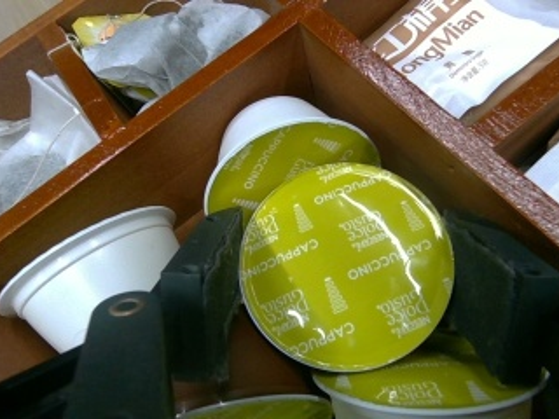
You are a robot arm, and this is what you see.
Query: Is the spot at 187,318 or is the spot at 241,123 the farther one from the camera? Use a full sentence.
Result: Between the spot at 187,318 and the spot at 241,123, the object deeper in the scene is the spot at 241,123.
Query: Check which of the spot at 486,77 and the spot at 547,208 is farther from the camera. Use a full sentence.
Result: For the spot at 486,77 versus the spot at 547,208, the deeper object is the spot at 486,77.
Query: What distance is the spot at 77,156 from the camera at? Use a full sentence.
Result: The distance from the camera to the spot at 77,156 is 121 millimetres.
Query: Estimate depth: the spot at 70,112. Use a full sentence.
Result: In camera coordinates, the spot at 70,112 has a depth of 120 millimetres.
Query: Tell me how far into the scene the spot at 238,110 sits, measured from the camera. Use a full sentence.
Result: The spot at 238,110 sits 116 millimetres from the camera.
